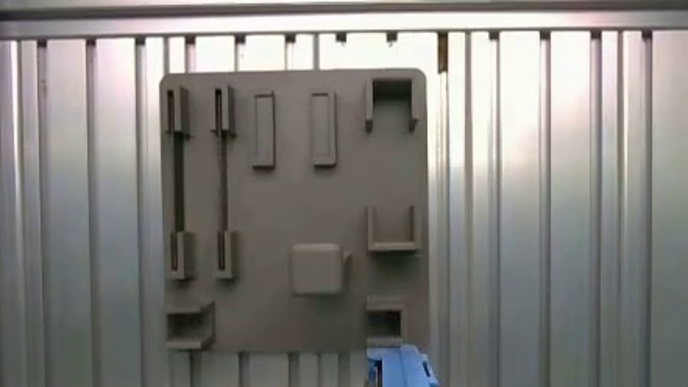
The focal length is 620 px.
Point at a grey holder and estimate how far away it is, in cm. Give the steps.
Position in the image: (297, 169)
Edges: (293, 72), (298, 350)
Size in pixels = sqrt((298 - 293)^2 + (350 - 72)^2) = 278 px
Actual size ≈ 21.5 cm
Distance from the camera = focal length * actual size / size in pixels = 620 * 21.5 / 278 = 47.9 cm
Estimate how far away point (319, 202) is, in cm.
47.7
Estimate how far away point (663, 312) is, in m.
0.484
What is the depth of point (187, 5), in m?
0.483
